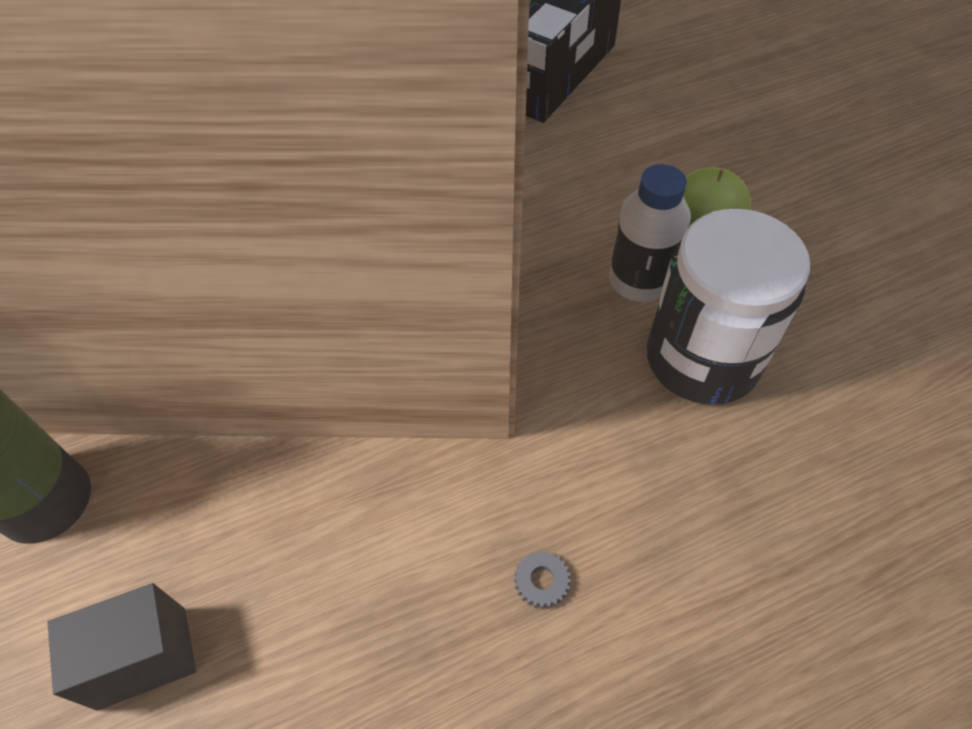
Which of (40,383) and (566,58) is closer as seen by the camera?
(40,383)

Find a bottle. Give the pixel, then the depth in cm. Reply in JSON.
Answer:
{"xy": [650, 233], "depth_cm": 52.2}

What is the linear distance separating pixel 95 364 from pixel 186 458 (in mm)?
95

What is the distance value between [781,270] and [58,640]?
1.463 ft

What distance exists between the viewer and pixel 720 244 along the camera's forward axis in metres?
0.459

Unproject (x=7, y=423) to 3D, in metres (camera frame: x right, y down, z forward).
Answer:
(-0.260, 0.032, 0.417)

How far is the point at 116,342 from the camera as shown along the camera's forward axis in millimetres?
430

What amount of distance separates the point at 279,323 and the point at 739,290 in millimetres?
259

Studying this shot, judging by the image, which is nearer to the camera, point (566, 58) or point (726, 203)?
point (726, 203)

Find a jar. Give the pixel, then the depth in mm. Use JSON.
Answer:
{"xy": [726, 304], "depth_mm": 442}

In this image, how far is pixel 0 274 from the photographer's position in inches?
15.01

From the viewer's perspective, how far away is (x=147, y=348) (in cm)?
43.5

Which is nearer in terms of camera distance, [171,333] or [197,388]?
[171,333]

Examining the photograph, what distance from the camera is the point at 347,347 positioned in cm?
43.0

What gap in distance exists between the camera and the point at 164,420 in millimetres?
507

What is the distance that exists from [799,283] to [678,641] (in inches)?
8.62

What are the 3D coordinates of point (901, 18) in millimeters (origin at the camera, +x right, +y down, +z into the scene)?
(417, -348, 771)

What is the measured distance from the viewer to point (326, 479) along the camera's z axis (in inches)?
19.91

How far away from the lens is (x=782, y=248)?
0.457 metres
